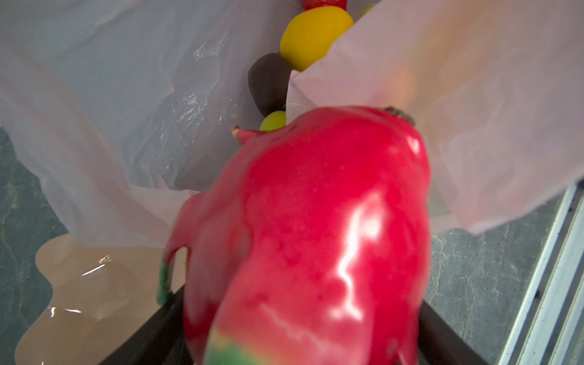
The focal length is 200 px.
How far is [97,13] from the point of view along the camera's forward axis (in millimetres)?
289

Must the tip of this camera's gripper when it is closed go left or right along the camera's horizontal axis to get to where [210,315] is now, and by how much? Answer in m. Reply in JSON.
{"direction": "left", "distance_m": 0.026}

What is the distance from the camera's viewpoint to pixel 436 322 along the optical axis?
0.07 metres

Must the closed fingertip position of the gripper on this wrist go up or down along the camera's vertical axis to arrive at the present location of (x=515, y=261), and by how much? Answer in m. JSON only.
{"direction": "down", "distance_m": 0.042}

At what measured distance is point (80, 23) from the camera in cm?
29.0

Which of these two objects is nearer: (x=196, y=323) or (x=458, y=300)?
(x=196, y=323)

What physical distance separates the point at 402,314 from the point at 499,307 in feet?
0.93

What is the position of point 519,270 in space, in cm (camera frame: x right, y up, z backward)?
(25.9, -10.2, -23.5)

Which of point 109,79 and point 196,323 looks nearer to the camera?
point 196,323

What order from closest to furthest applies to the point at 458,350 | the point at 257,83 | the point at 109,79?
the point at 458,350 < the point at 257,83 < the point at 109,79

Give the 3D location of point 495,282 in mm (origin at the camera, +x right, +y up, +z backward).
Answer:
(232, -115, -236)

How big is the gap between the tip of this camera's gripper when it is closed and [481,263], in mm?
265

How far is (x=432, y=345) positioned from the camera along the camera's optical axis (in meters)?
0.06

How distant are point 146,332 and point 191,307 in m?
0.01

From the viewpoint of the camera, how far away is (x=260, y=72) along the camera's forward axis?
0.22 meters

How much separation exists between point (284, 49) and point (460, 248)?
29.6cm

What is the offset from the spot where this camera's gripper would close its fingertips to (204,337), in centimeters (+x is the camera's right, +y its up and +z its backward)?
(-2.8, 0.3, 3.0)

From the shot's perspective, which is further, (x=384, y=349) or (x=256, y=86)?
(x=256, y=86)

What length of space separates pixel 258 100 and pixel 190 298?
0.19 metres

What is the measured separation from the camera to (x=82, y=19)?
29.0cm

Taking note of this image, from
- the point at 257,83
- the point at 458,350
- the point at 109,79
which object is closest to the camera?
the point at 458,350

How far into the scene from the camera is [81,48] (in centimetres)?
28.8

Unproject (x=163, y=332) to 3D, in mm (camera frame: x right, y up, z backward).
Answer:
(-40, -44, -61)

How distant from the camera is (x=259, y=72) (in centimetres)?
22.1

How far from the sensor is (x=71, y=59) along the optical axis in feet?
0.94
